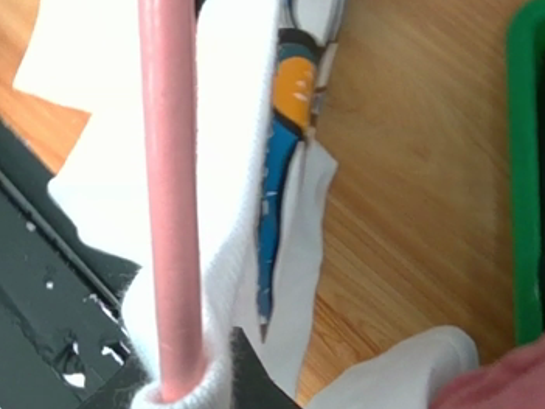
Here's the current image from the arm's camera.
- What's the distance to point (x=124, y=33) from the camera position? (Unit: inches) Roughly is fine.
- approximately 18 in
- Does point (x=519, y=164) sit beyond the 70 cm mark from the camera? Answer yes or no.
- no
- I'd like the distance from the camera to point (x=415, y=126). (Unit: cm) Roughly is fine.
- approximately 40 cm
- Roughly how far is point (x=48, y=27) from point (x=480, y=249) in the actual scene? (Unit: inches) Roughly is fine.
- approximately 13 in
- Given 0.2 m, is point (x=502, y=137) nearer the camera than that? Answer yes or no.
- no
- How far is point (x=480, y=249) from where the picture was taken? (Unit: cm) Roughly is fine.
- approximately 38 cm
